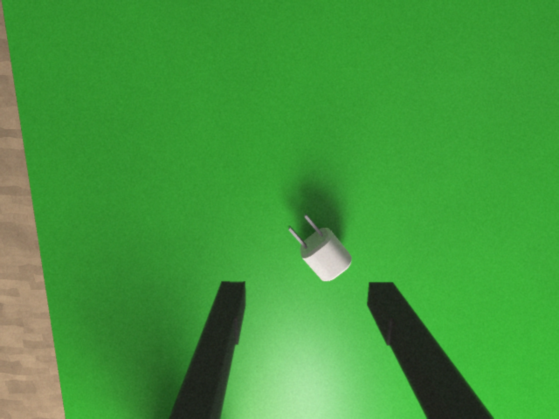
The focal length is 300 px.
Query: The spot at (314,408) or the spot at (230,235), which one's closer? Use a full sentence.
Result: Comparing the spot at (230,235) and the spot at (314,408), the smaller distance from the camera belongs to the spot at (230,235).
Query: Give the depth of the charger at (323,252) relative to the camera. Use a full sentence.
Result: The distance from the camera to the charger at (323,252) is 17.9 centimetres.
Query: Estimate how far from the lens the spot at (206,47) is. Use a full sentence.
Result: Relative to the camera, the spot at (206,47) sits at a depth of 16.9 centimetres.
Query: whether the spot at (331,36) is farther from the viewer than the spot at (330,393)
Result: No.
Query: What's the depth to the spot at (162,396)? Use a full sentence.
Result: From the viewpoint of this photo, the spot at (162,396) is 23.1 centimetres away.
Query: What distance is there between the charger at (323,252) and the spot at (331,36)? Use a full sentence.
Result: Going straight from the charger at (323,252) to the spot at (331,36) covers 12.6 centimetres.
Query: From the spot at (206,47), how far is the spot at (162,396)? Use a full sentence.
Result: Taking depth into account, the spot at (206,47) and the spot at (162,396) are 25.1 centimetres apart.
